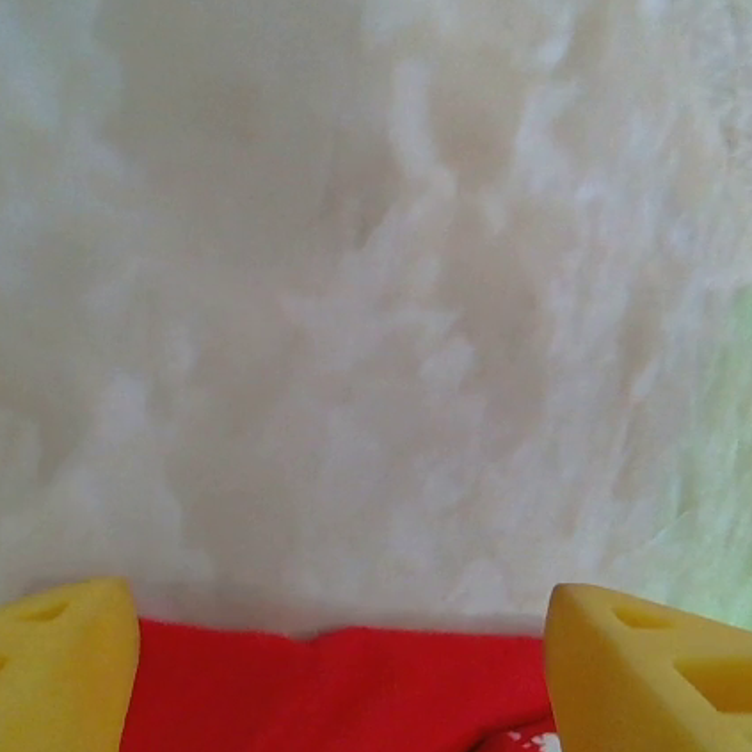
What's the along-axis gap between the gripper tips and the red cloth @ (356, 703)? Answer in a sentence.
Projected onto the approach axis, the distance from the fingertips to the red cloth @ (356, 703) comes to 46 millimeters.
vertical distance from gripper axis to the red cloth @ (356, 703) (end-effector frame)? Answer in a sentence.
In the eye-in-hand camera, the up/down gap between the gripper's aim and the red cloth @ (356, 703) is 76 millimeters down.
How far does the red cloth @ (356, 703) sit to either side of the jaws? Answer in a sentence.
Laterally, the red cloth @ (356, 703) lies away from the gripper tips by 4 millimeters right.
